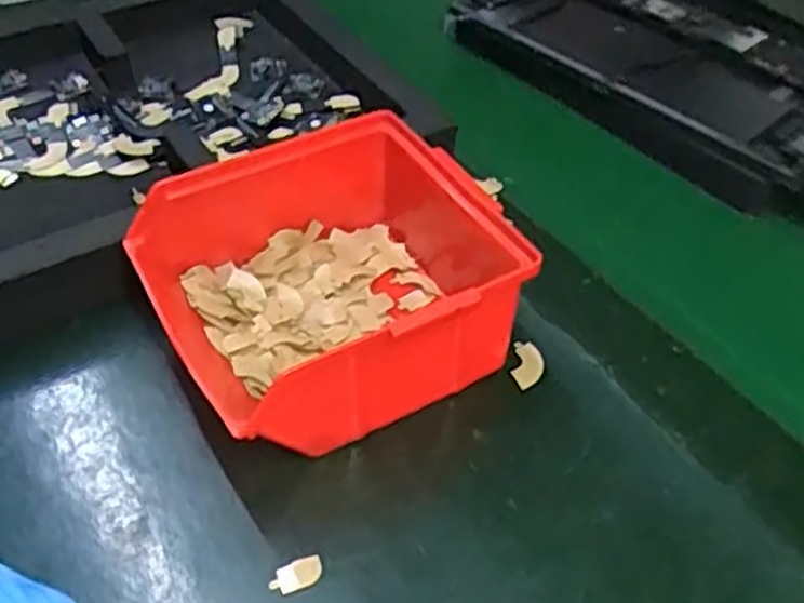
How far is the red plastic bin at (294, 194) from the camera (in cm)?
35.3
